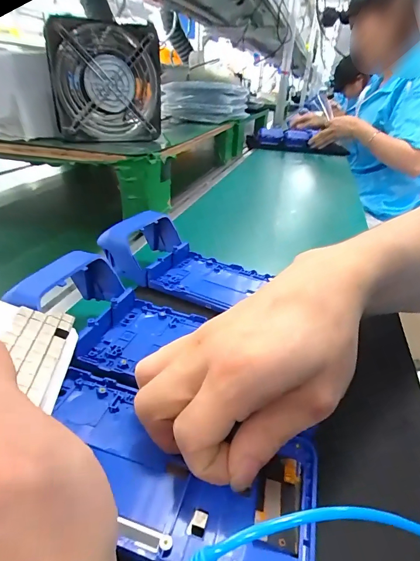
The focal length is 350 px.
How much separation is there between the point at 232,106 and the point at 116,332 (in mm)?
766

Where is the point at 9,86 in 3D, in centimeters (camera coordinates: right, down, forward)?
(-28.6, -27.6, 49.3)

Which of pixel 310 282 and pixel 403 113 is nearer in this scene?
pixel 310 282

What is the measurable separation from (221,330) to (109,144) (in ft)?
1.461

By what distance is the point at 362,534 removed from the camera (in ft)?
0.537

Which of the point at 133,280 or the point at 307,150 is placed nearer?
the point at 133,280

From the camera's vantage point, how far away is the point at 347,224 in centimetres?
117.1

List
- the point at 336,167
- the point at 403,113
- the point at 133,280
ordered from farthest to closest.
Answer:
the point at 336,167
the point at 403,113
the point at 133,280

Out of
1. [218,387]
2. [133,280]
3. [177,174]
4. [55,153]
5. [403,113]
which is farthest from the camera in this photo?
[403,113]

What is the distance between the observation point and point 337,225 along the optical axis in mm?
1159

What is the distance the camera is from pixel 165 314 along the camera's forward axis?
11.30 inches

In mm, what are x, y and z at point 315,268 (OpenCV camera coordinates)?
(59, -7, 196)

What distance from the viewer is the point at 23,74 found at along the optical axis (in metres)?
0.494

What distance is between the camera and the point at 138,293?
0.334 m

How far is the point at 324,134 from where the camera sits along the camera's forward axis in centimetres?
114.8

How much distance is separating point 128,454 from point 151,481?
19 mm

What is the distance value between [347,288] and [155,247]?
0.261m

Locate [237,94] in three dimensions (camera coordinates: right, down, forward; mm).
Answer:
(70, -481, 895)

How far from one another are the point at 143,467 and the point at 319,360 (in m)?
0.104

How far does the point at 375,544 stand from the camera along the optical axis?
161 mm

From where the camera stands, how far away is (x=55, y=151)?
0.458m

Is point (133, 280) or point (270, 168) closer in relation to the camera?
point (133, 280)

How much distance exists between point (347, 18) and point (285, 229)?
2.256 feet
